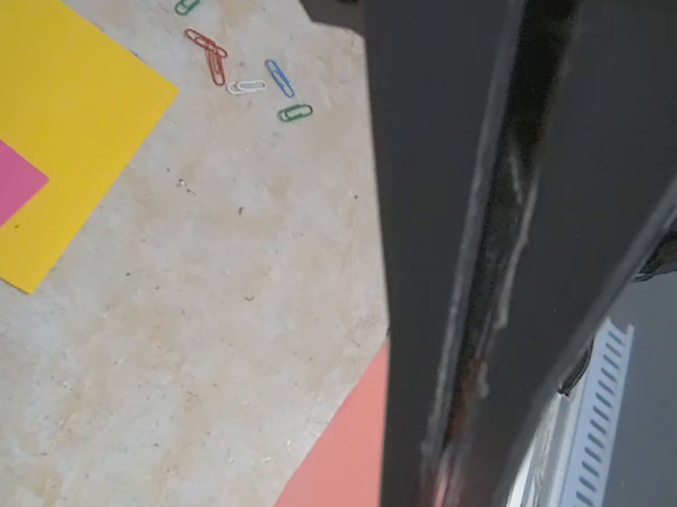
The point at x=182, y=189 appears at a camera distance of 40.9 cm.
In this image, the depth of the point at x=610, y=411 is roughly 51.7 cm.
Between the point at x=97, y=176 and the point at x=213, y=401, the distance is 12.9 cm.
The point at x=97, y=176 sits 38.7 cm from the camera.
In camera coordinates, the point at x=98, y=376 has a depth of 35.7 cm.
By my estimate, the point at x=213, y=401 is 38.0 cm from the camera.
